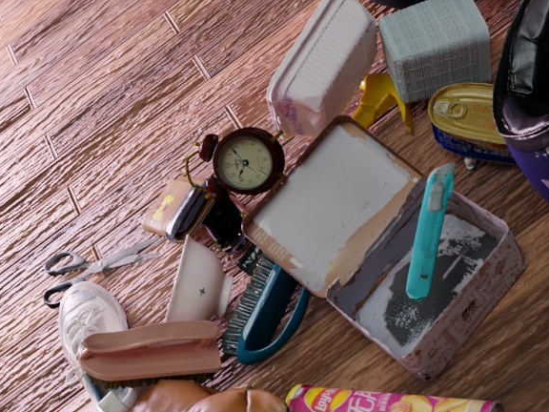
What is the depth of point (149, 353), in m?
0.905
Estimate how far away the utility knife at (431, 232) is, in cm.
86.5
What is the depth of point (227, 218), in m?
1.042
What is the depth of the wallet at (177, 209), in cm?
108.8
